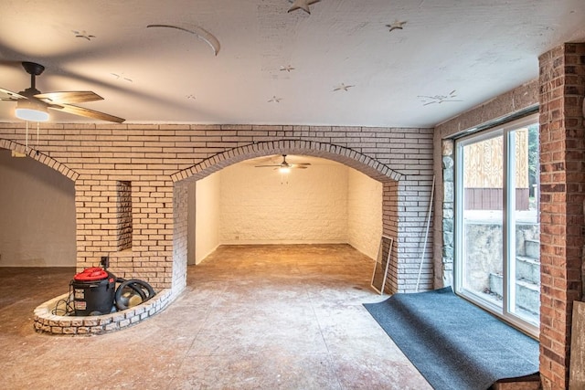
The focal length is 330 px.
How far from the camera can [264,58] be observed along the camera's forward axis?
93.8 inches

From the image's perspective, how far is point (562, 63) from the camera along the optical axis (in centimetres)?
218

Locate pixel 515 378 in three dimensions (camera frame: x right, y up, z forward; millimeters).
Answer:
(1598, -1319, 2346)

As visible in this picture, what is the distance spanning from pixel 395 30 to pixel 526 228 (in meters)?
2.58

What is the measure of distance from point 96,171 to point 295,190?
19.9 feet

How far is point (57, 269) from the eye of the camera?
6371 millimetres

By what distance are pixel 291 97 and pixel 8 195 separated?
6.66 metres

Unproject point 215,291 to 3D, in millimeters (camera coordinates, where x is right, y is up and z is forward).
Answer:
(-1147, -1439, 4852)

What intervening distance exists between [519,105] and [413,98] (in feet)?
3.07

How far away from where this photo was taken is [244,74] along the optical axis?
270 cm

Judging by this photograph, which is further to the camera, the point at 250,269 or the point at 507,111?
the point at 250,269

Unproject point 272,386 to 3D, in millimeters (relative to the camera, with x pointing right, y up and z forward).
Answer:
(-149, -1451, 2469)

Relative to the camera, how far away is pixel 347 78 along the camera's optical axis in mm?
2787

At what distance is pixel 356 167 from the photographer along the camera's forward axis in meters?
5.12

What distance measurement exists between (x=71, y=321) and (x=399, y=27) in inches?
157

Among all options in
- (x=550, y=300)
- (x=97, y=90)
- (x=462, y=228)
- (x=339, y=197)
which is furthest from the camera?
(x=339, y=197)

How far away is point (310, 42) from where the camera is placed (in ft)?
6.95

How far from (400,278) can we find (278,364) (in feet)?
8.32

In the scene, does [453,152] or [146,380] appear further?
[453,152]

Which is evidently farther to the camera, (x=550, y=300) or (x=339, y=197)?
(x=339, y=197)

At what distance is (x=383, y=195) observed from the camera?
210 inches

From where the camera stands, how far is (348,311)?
4.04 metres

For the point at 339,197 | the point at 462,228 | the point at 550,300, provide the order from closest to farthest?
the point at 550,300, the point at 462,228, the point at 339,197
